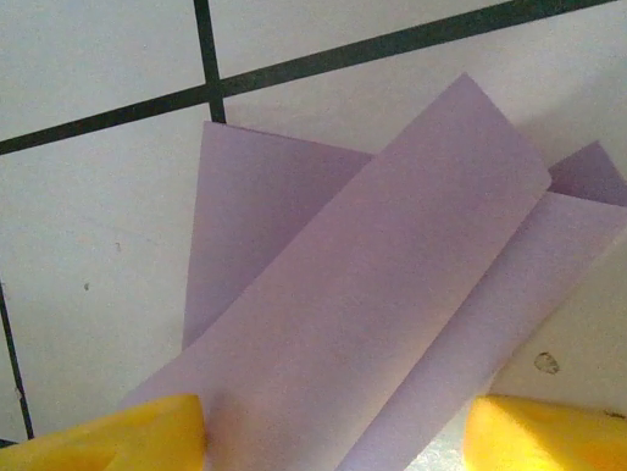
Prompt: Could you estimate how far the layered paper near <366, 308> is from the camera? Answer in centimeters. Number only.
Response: 7.7

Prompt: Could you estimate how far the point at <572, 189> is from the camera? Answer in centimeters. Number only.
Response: 7.6

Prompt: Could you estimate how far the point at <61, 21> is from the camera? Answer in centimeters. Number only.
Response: 12.6

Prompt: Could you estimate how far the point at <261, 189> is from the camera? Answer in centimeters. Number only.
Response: 10.4

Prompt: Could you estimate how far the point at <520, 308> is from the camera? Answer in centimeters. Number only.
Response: 7.9

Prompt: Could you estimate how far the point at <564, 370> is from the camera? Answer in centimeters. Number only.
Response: 8.0

